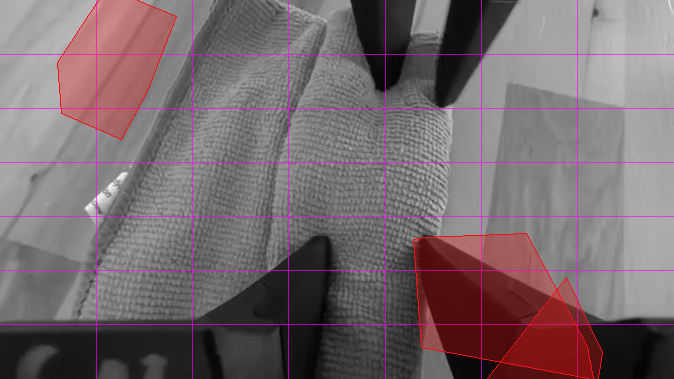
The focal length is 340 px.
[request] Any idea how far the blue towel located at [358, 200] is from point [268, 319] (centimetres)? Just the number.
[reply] 5.5
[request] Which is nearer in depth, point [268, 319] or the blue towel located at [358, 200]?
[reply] point [268, 319]
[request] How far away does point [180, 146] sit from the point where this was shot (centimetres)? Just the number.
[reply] 13.1
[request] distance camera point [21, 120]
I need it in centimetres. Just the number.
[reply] 14.6
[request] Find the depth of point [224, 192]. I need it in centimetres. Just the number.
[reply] 12.4
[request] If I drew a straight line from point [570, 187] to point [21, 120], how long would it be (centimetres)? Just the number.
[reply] 22.5
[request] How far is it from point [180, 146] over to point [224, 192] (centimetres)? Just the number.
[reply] 2.8
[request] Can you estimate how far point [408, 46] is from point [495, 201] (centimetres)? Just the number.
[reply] 6.6
